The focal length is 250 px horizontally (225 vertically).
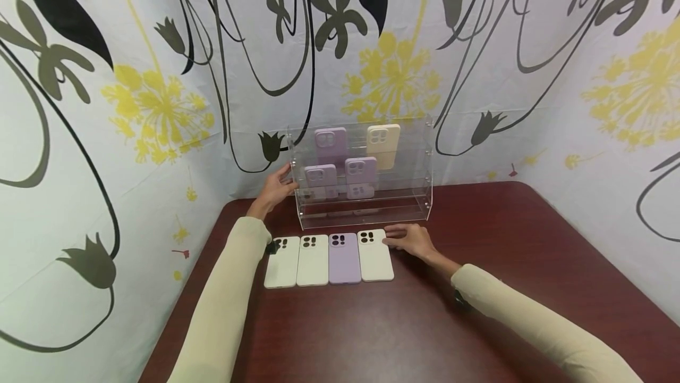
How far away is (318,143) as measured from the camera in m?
0.607

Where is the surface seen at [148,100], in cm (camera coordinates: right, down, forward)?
(-39.5, -21.2, 53.9)

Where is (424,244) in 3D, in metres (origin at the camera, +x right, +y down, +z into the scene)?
(0.199, 0.132, 0.561)

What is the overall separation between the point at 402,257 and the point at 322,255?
201 millimetres

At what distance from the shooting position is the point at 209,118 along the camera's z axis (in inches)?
26.35

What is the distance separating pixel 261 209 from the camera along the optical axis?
0.548 metres

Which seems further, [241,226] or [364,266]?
[364,266]

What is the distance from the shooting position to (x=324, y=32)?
532 mm

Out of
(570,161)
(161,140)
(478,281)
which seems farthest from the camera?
(570,161)

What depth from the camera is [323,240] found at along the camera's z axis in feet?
2.242

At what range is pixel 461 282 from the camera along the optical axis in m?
0.466

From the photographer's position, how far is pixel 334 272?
60.5 centimetres

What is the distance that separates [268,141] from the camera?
693 mm

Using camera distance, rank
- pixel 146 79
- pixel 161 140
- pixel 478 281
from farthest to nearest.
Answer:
pixel 161 140 > pixel 146 79 > pixel 478 281

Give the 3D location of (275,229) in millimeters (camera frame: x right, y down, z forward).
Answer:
(-170, 123, 729)

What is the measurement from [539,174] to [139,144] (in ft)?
3.496

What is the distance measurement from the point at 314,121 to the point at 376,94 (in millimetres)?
173

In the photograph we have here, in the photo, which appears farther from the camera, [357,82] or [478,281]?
[357,82]

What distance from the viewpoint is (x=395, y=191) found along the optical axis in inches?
32.60

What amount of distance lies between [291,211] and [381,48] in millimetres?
525

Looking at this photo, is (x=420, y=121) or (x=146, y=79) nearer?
(x=146, y=79)

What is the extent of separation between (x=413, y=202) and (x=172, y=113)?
2.265ft

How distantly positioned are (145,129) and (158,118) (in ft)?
0.134
